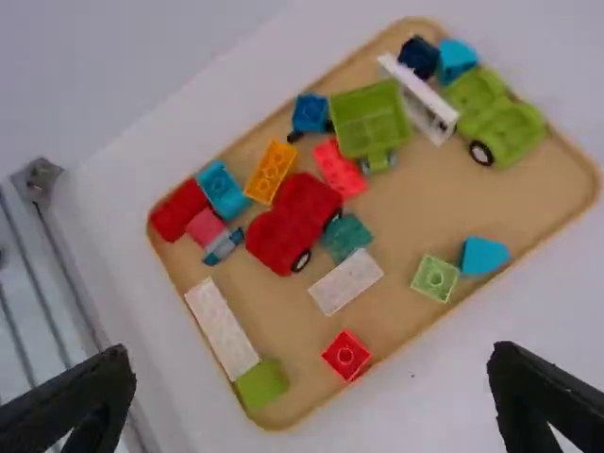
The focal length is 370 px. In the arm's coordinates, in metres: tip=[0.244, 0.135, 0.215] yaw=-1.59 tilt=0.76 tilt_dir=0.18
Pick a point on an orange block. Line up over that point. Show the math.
Orange block: at (262, 184)
Spot straight below the gripper: (360, 345)
Error right in the picture ≈ -0.090 m
Error up in the picture ≈ 0.153 m
Picture right, in the arm's axes = (cos(yaw), sin(yaw)) = (cos(-1.59), sin(-1.59)) = (-0.019, -1.000)
Picture up, in the arm's axes = (-sin(yaw), cos(yaw)) = (1.000, -0.019)
Move = error right * picture right + error up * picture up = -0.090 * (-0.019, -1.000) + 0.153 * (1.000, -0.019) = (0.155, 0.087) m
Target = tip + move = (0.244, 0.135) + (0.155, 0.087) = (0.399, 0.222) m
Distance to move = sqrt(0.155^2 + 0.087^2) = 0.178 m
Lined up before the move (within 0.02 m)? 0.178 >= 0.02, so no
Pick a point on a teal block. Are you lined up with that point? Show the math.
Teal block: at (346, 235)
Spot straight below the gripper: (360, 345)
Error right in the picture ≈ -0.009 m
Error up in the picture ≈ 0.098 m
Picture right, in the arm's axes = (cos(yaw), sin(yaw)) = (cos(-1.59), sin(-1.59)) = (-0.019, -1.000)
Picture up, in the arm's axes = (-sin(yaw), cos(yaw)) = (1.000, -0.019)
Move = error right * picture right + error up * picture up = -0.009 * (-0.019, -1.000) + 0.098 * (1.000, -0.019) = (0.098, 0.007) m
Target = tip + move = (0.244, 0.135) + (0.098, 0.007) = (0.342, 0.142) m
Distance to move = sqrt(0.098^2 + 0.007^2) = 0.098 m
Lined up (within 0.02 m)? 0.098 >= 0.02, so no
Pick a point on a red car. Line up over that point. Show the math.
Red car: at (281, 235)
Spot straight below the gripper: (360, 345)
Error right in the picture ≈ -0.070 m
Error up in the picture ≈ 0.100 m
Picture right, in the arm's axes = (cos(yaw), sin(yaw)) = (cos(-1.59), sin(-1.59)) = (-0.019, -1.000)
Picture up, in the arm's axes = (-sin(yaw), cos(yaw)) = (1.000, -0.019)
Move = error right * picture right + error up * picture up = -0.070 * (-0.019, -1.000) + 0.100 * (1.000, -0.019) = (0.101, 0.068) m
Target = tip + move = (0.244, 0.135) + (0.101, 0.068) = (0.345, 0.203) m
Distance to move = sqrt(0.101^2 + 0.068^2) = 0.122 m
Lined up before the move (within 0.02 m)? 0.122 >= 0.02, so no
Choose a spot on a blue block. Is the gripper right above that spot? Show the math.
Blue block: at (483, 255)
Spot straight below the gripper: (360, 345)
Error right in the picture ≈ 0.104 m
Error up in the picture ≈ 0.071 m
Picture right, in the arm's axes = (cos(yaw), sin(yaw)) = (cos(-1.59), sin(-1.59)) = (-0.019, -1.000)
Picture up, in the arm's axes = (-sin(yaw), cos(yaw)) = (1.000, -0.019)
Move = error right * picture right + error up * picture up = 0.104 * (-0.019, -1.000) + 0.071 * (1.000, -0.019) = (0.069, -0.105) m
Target = tip + move = (0.244, 0.135) + (0.069, -0.105) = (0.313, 0.030) m
Distance to move = sqrt(0.069^2 + (-0.105)^2) = 0.126 m
Lined up (within 0.02 m)? 0.126 >= 0.02, so no
